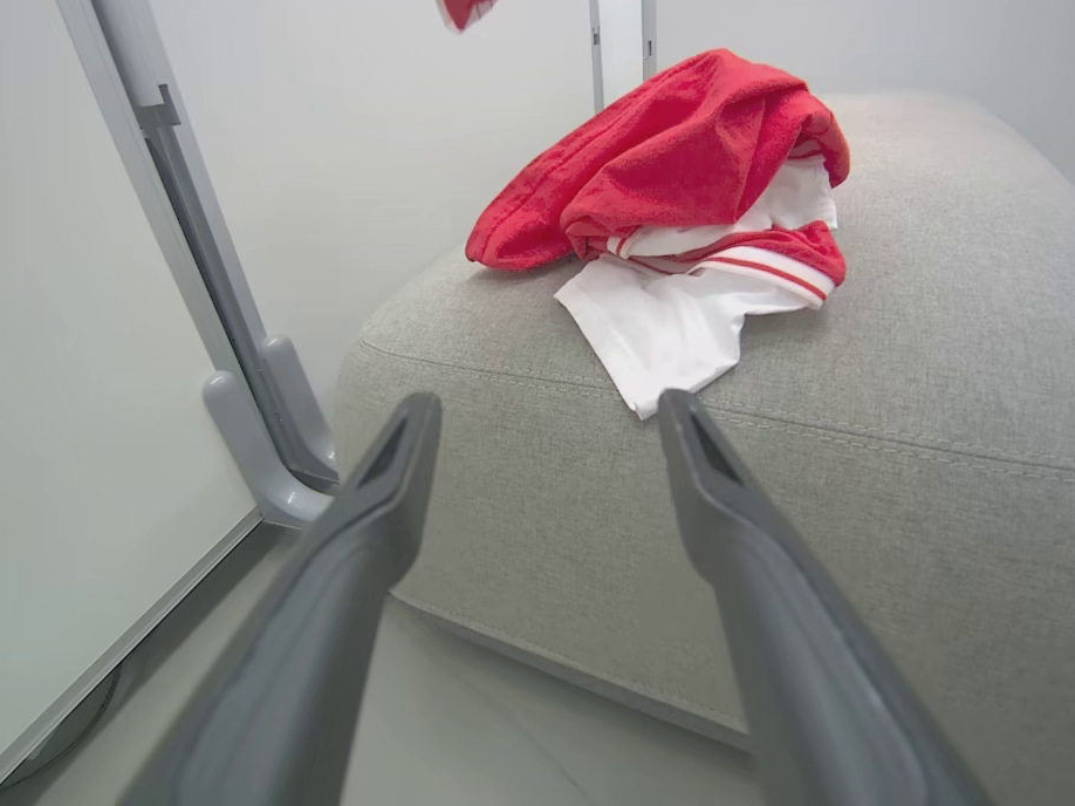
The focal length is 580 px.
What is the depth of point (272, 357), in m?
0.646
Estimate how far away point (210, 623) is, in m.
0.614
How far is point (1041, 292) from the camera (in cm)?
30.2
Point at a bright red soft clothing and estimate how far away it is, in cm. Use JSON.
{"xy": [671, 159], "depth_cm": 32.1}
